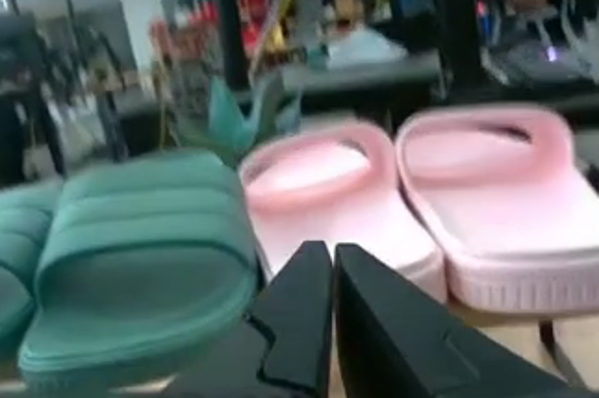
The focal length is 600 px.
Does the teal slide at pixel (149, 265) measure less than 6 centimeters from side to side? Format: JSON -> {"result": false}
